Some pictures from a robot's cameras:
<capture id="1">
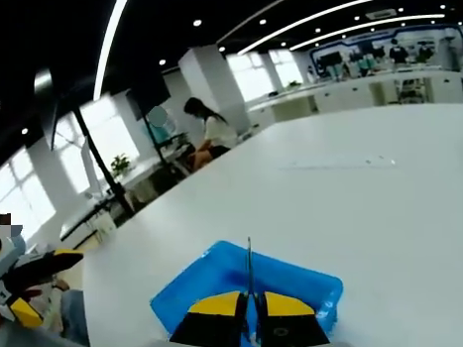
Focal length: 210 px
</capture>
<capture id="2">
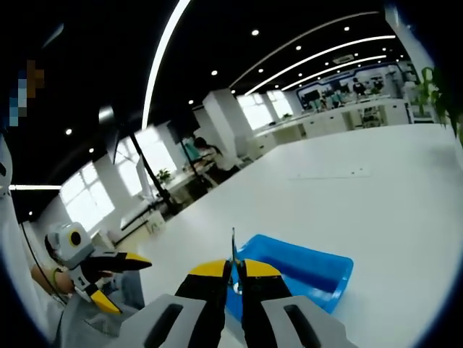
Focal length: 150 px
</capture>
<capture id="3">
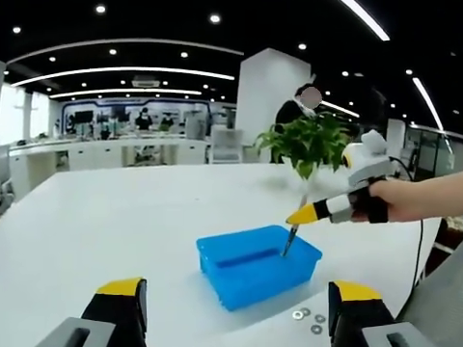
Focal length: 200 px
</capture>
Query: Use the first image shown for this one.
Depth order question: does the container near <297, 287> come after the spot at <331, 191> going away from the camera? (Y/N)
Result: N.
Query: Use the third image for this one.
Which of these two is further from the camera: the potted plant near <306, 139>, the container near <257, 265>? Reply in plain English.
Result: When the potted plant near <306, 139> and the container near <257, 265> are compared by camera distance, the farther is the potted plant.
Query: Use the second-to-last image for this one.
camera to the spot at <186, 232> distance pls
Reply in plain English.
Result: The spot at <186, 232> lies at roughly 49.8 cm from the camera.
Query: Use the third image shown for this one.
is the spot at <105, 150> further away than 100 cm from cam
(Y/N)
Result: Y.
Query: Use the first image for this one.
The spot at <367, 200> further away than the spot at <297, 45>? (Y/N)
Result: N.
